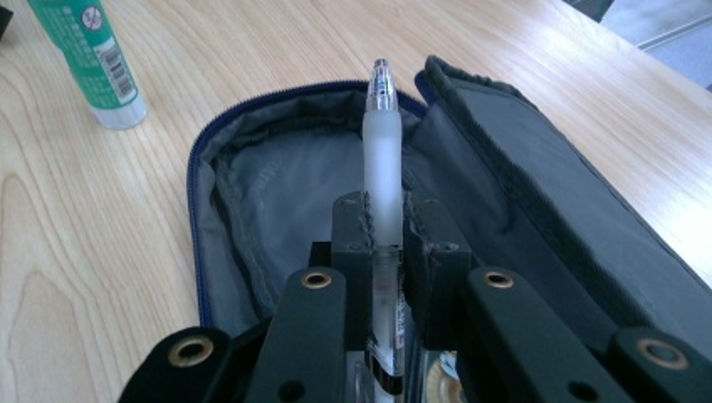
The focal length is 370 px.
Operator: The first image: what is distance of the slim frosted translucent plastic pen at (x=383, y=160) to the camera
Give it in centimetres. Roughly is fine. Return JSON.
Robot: {"estimate_cm": 10}
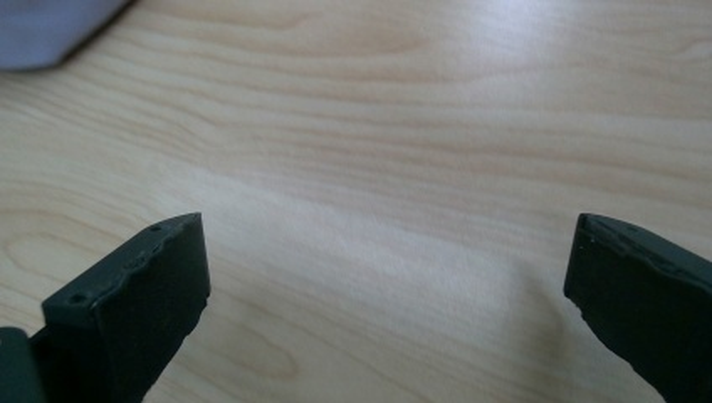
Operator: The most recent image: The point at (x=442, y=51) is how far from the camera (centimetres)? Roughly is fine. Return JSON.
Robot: {"estimate_cm": 15}
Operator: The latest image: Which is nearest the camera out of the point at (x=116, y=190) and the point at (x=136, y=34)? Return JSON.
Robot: {"estimate": "point at (x=116, y=190)"}
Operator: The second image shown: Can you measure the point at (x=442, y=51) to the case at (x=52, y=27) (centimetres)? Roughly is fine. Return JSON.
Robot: {"estimate_cm": 15}
